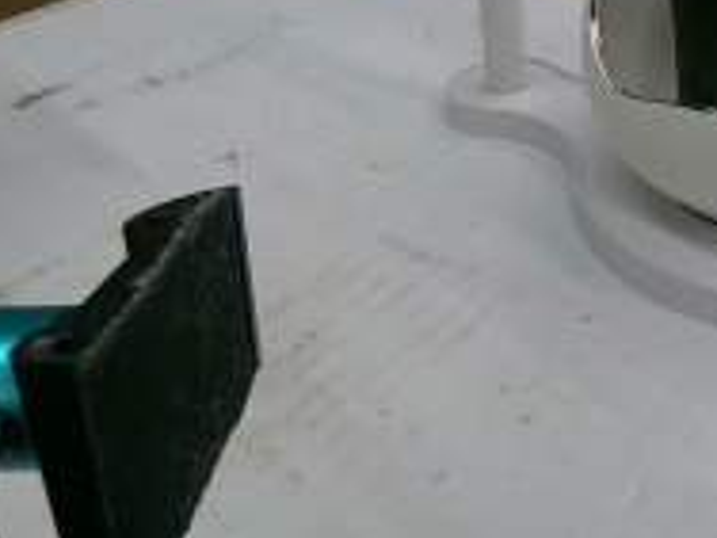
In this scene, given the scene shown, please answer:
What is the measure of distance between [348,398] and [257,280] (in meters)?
0.079

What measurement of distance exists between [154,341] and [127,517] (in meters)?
0.017

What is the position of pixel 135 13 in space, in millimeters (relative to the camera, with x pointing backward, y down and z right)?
(-607, -178, -152)

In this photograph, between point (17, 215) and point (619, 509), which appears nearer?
point (619, 509)

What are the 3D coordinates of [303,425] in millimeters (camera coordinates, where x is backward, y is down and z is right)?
(-262, 49, -16)

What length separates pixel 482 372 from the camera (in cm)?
26.4

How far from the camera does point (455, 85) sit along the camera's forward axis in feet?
1.323

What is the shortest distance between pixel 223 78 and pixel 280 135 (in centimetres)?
9.1

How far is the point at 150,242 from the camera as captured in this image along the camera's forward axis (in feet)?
0.304

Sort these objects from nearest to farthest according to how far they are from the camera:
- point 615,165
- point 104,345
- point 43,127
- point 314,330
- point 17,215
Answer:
point 104,345, point 314,330, point 615,165, point 17,215, point 43,127

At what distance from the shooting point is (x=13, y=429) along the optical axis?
81 millimetres

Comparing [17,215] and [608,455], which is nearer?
[608,455]

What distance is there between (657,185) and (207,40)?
0.358 meters

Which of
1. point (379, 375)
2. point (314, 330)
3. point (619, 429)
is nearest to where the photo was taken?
point (619, 429)

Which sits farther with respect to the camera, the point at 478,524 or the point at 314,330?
the point at 314,330

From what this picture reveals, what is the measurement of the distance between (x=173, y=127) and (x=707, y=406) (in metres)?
0.312

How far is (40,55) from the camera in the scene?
570 millimetres

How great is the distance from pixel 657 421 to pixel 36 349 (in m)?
0.199

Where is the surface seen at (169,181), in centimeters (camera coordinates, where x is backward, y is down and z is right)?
(-40.3, -4.1, -8.6)

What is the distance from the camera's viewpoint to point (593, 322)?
271 mm

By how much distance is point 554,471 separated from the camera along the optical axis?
0.227 metres

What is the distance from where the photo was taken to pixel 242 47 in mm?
524

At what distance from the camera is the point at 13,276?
362 mm
